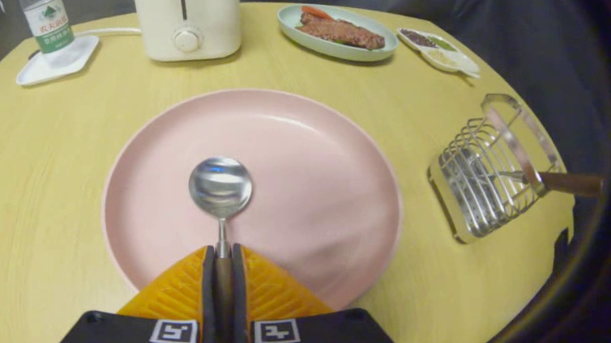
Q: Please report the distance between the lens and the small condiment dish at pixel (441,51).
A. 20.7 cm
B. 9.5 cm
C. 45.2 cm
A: C
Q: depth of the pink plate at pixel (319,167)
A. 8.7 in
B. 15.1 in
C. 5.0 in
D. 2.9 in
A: A
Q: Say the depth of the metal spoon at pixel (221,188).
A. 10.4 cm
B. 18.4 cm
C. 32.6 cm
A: B
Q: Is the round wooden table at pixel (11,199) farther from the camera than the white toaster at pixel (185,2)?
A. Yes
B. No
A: B
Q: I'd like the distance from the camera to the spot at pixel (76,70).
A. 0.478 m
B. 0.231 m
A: B
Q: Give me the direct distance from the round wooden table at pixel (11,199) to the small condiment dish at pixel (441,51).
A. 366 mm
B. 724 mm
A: B
